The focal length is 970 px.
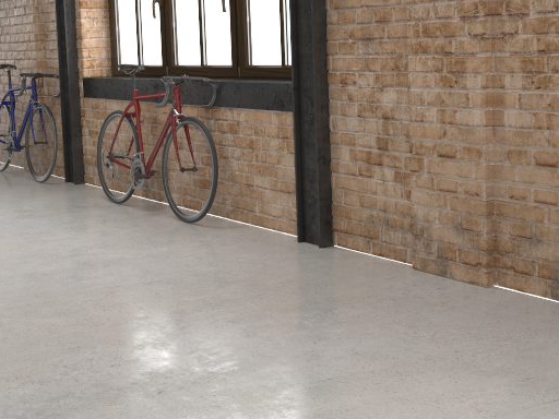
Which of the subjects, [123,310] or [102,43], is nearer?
[123,310]

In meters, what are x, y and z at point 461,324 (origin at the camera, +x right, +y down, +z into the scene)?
(0.73, 0.46, 4.01)

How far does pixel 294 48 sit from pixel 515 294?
190cm

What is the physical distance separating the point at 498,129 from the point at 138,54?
404 cm

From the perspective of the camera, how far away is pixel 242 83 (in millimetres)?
6042

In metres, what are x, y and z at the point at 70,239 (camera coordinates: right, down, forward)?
(-1.29, 0.19, 5.93)

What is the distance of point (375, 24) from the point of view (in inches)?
196

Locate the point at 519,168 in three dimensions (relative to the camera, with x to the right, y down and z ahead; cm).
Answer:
(106, -19, 436)

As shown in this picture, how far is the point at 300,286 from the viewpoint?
467 cm

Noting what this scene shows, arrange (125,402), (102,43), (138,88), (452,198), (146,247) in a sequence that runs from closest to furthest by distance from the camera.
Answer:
(125,402) < (452,198) < (146,247) < (138,88) < (102,43)

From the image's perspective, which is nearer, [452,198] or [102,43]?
[452,198]

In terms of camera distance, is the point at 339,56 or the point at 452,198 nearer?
the point at 452,198

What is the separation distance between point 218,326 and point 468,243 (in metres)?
1.30

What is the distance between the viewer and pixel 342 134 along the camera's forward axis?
5325 mm

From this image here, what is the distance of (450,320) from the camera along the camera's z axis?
4.08m

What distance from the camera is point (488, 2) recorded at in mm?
4335

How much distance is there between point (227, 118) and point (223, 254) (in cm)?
121

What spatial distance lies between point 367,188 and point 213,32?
2.14 metres

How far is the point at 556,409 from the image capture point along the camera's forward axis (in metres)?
3.12

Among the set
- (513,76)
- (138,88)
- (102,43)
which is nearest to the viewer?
(513,76)

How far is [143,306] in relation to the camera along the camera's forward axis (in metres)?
4.41

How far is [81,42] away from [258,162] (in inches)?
107

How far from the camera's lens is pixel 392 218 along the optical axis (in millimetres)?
5083
